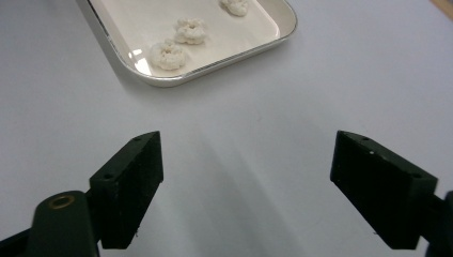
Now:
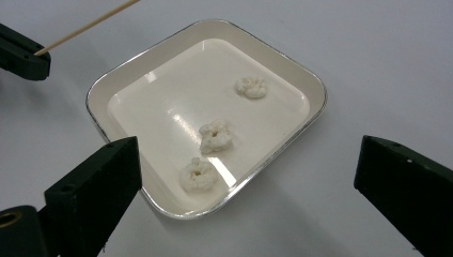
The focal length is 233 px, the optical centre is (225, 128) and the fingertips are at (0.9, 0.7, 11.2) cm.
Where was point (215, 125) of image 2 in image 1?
[193, 20]
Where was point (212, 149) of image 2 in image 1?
[185, 39]
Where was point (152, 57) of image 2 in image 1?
out of view
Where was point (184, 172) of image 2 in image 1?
[155, 46]
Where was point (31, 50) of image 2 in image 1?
out of view
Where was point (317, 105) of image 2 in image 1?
[286, 33]
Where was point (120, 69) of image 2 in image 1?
out of view
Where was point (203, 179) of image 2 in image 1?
[172, 56]
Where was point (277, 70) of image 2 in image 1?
out of view
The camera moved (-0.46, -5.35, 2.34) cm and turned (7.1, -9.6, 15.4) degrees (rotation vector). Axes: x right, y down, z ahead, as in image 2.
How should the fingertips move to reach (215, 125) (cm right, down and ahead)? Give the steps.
In image 1: (193, 20)
Lens distortion: small
Corrected for the turn = (193, 20) rotated by (-7.1, 9.6, -15.4) degrees = (210, 61)
Parallax in y = 61 − 125 = -64 px
Pixels from centre = 61 − 128 = -67 px
Depth = (focal length × move down − pixels from centre × move ahead) / parallax = (233 × (-5.35) − (-67) × 2.34) / (-64) = (-1246.55 − (-156.78)) / (-64) = -1089.77 / (-64) = 17.0 cm
Right of the camera = (x − centre x) × depth / focal length = (215 − 225) × 17.0 / 233 = -0.7 cm
Down from the camera = (y − centre y) × depth / focal length = (125 − 128) × 17.0 / 233 = -0.2 cm
Offset = (right, down, depth) − fingertips = (-0.7, -0.2, 17.0) − (0.9, 0.7, 11.2) = (-1.6, -0.9, 5.8) cm
Would the fingertips close on that exact spot? no
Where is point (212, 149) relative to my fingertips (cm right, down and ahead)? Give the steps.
In image 1: (185, 39)
Lens distortion: small
Corrected for the turn = (185, 39) rotated by (-7.1, 9.6, -15.4) degrees = (208, 80)
Parallax in y = 80 − 149 = -69 px
Pixels from centre = 80 − 128 = -48 px
Depth = (focal length × move down − pixels from centre × move ahead) / parallax = (233 × (-5.35) − (-48) × 2.34) / (-69) = (-1246.55 − (-112.32)) / (-69) = -1134.23 / (-69) = 16.4 cm
Right of the camera = (x − centre x) × depth / focal length = (212 − 225) × 16.4 / 233 = -0.9 cm
Down from the camera = (y − centre y) × depth / focal length = (149 − 128) × 16.4 / 233 = 1.5 cm
Offset = (right, down, depth) − fingertips = (-0.9, 1.5, 16.4) − (0.9, 0.7, 11.2) = (-1.8, 0.8, 5.2) cm
Would the fingertips close on that exact spot? no
